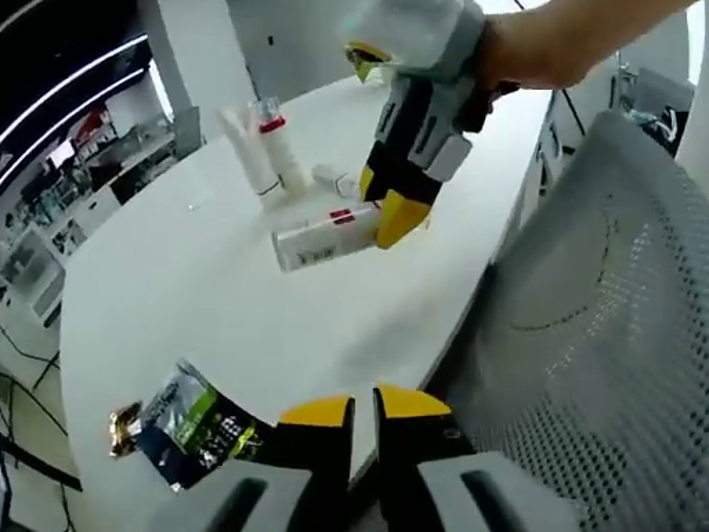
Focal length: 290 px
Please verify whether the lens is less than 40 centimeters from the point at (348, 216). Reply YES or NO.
YES
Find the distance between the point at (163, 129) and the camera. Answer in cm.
281.5 centimeters
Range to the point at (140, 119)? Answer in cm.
323.8 centimeters
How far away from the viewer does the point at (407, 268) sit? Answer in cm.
29.9 centimeters
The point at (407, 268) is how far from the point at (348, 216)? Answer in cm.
11.9 centimeters
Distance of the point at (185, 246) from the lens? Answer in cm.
44.9 centimeters
